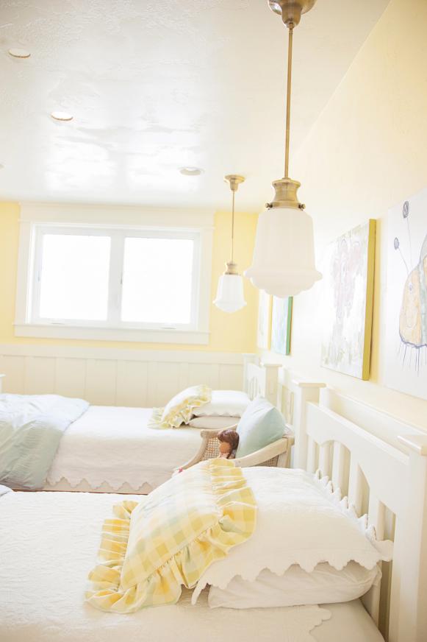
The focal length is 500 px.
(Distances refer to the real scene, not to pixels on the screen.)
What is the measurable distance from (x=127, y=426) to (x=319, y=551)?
2.15 metres

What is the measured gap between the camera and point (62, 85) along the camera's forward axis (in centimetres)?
213

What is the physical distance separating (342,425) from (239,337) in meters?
2.89

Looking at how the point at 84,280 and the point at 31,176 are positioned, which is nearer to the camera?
the point at 31,176

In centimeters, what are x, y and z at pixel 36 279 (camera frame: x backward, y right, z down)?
(-457, -162, -38)

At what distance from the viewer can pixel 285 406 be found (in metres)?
2.88

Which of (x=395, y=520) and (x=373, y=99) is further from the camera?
(x=373, y=99)

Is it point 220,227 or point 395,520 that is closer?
point 395,520

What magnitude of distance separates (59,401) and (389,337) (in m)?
2.71

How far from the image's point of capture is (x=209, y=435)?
277cm

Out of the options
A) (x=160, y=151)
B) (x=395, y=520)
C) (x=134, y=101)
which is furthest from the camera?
(x=160, y=151)

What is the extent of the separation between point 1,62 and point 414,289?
1778 mm

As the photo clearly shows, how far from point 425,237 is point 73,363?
3.69 m

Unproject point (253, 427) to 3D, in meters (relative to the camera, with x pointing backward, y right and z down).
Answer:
(-2.39, 0.19, 0.51)

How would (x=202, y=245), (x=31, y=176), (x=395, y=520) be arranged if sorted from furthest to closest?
(x=202, y=245) → (x=31, y=176) → (x=395, y=520)

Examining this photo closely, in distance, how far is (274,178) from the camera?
3.33m

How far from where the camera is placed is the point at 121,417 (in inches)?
138

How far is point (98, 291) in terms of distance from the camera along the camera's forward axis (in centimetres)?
454

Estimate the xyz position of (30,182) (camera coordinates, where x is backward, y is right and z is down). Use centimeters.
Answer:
(-383, -140, -105)

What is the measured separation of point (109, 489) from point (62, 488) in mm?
278

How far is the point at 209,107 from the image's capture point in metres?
2.30

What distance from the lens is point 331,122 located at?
7.09 feet

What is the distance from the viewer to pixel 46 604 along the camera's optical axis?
1.22m
